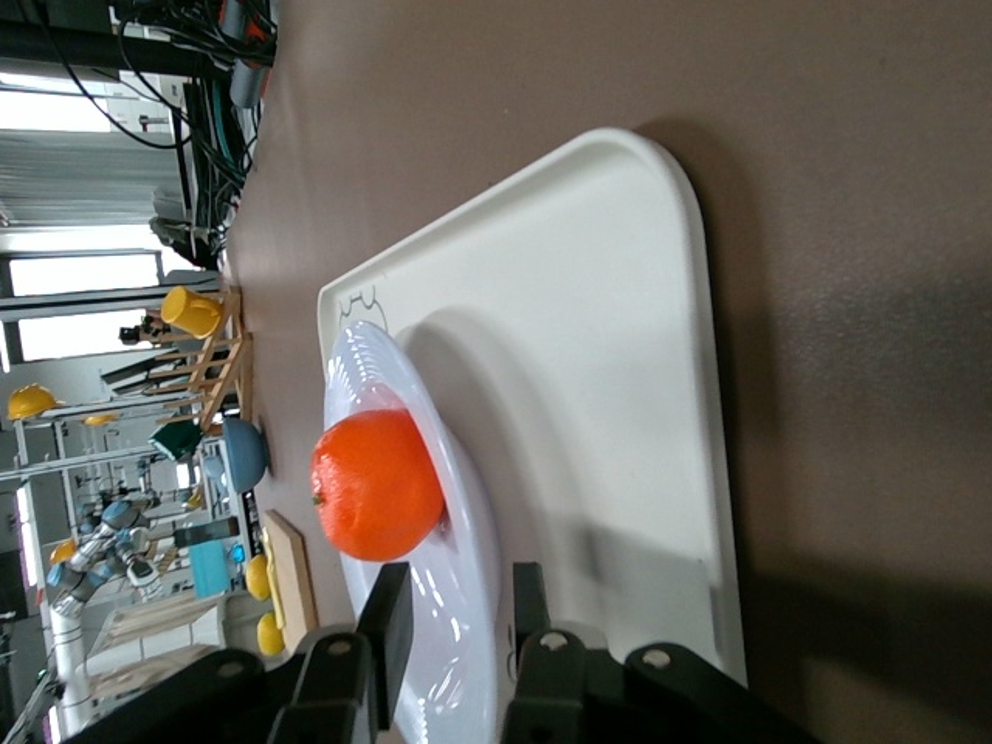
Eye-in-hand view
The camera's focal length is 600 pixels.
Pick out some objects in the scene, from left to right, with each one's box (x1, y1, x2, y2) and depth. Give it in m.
- wooden rack: [149, 287, 253, 432], 1.001 m
- yellow cup: [161, 285, 222, 339], 1.007 m
- blue bowl: [222, 417, 268, 493], 0.999 m
- yellow hard hat: [245, 555, 271, 601], 1.127 m
- yellow hard hat: [257, 612, 285, 656], 1.121 m
- wooden board: [262, 510, 319, 653], 0.829 m
- orange fruit: [310, 409, 445, 561], 0.271 m
- white rectangular tray: [318, 130, 746, 682], 0.202 m

